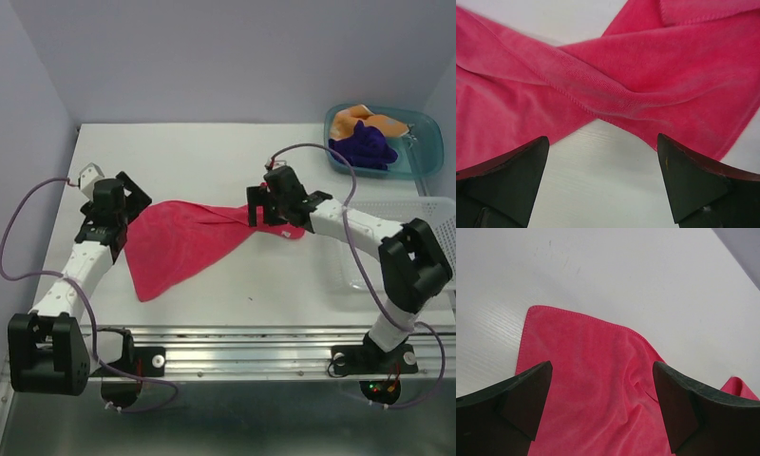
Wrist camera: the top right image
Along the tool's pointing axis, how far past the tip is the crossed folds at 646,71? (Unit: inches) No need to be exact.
3 in
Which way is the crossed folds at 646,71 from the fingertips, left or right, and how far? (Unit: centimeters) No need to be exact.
right 4 cm
